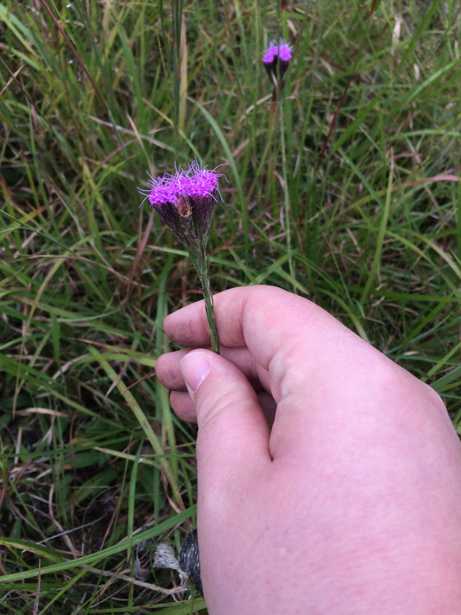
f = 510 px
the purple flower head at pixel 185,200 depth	17.9 centimeters
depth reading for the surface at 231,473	16.1 centimeters
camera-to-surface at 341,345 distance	16.6 centimeters
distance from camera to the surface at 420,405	16.0 centimeters
